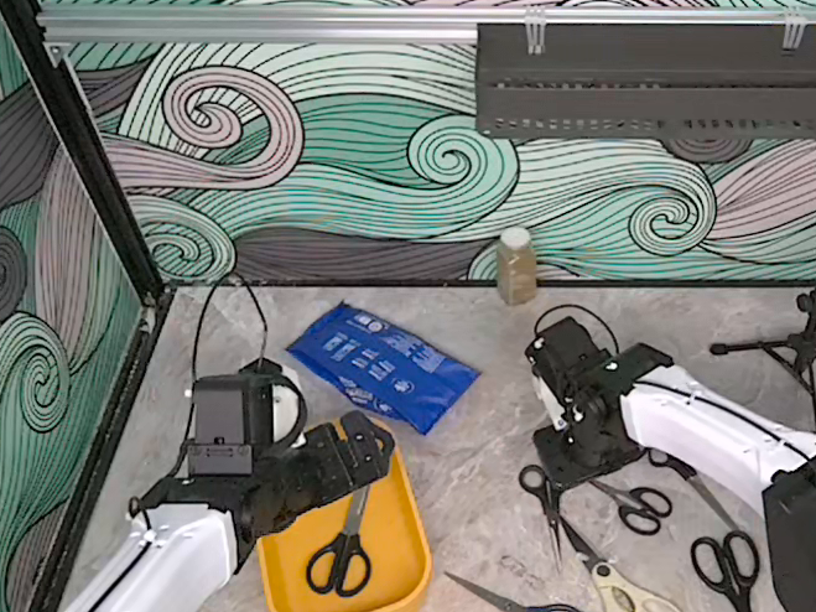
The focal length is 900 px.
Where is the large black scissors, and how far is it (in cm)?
(715, 561), 96.9 cm
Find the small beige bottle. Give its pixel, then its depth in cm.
(515, 262), 115.7 cm
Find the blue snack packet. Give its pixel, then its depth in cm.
(385, 369), 110.6 cm
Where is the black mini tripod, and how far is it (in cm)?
(805, 347), 107.6 cm
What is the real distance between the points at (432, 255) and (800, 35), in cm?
54.5
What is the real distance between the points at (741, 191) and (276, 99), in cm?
59.1
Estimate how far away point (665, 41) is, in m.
0.970
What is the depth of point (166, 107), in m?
1.070
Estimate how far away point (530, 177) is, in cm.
114.9
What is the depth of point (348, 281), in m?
1.286
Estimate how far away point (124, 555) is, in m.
0.562
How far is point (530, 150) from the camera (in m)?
1.118
